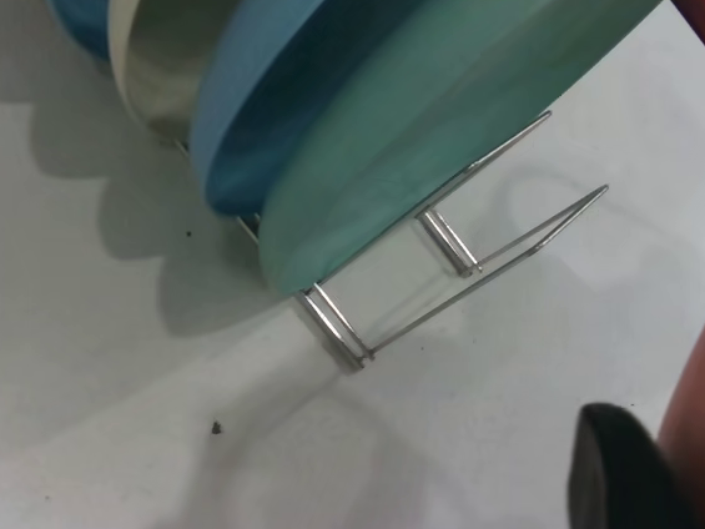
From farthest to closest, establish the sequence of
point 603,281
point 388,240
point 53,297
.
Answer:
1. point 603,281
2. point 388,240
3. point 53,297

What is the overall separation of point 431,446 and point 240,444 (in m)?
0.079

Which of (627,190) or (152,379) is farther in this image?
(627,190)

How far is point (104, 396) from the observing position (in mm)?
257

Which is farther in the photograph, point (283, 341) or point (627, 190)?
point (627, 190)

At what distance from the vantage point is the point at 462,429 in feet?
1.030

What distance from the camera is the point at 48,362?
25.4cm

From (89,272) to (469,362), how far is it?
15.9 cm

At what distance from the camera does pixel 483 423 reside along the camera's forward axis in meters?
0.320

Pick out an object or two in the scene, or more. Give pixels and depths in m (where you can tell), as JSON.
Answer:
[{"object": "blue plate", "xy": [301, 87], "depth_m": 0.195}, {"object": "cream plate", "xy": [161, 51], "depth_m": 0.217}, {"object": "wire plate rack", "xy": [488, 270]}, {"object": "teal plate", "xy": [462, 101], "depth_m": 0.184}]

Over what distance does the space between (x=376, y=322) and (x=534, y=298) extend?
0.091 metres

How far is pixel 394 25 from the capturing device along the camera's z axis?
0.586ft

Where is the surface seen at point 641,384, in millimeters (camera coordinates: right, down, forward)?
(142, 59, 372)

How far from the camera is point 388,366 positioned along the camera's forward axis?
309 mm

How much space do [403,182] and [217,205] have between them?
0.059m

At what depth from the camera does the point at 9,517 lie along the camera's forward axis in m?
0.232

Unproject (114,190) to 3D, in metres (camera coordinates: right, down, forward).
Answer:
(-0.088, -0.027, 0.287)

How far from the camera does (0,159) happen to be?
272 mm
